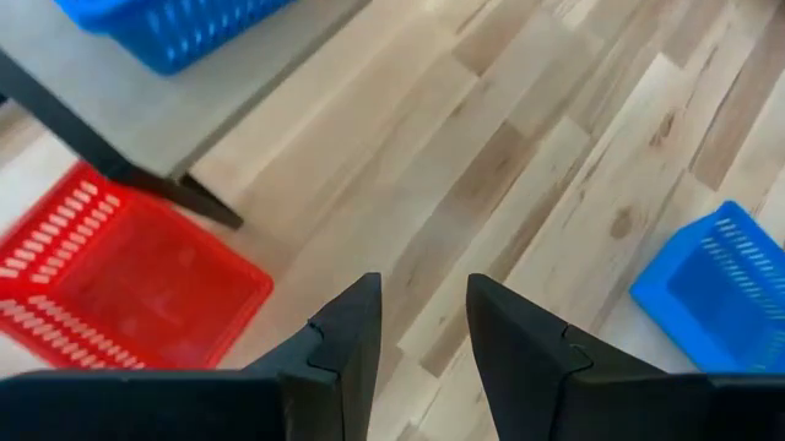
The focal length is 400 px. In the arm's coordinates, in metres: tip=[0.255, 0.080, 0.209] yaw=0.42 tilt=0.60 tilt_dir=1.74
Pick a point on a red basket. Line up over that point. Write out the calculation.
Red basket: at (117, 288)
Where the gripper would land: (361, 309)
Offset right in the image ~ -0.188 m
Offset up in the image ~ 0.015 m
Image right, in the arm's axes = (cos(yaw), sin(yaw)) = (cos(0.42), sin(0.42)) = (0.913, 0.408)
Image up, in the arm's axes = (-sin(yaw), cos(yaw)) = (-0.408, 0.913)
Move = offset right * image right + offset up * image up = -0.188 * (0.913, 0.408) + 0.015 * (-0.408, 0.913) = (-0.178, -0.063) m
Goal = tip + move = (0.255, 0.080) + (-0.178, -0.063) = (0.077, 0.017) m
Length of the move = sqrt((-0.178)**2 + (-0.063)**2) = 0.189 m
Lined up already (within 0.02 m)? 0.189 >= 0.02, so no
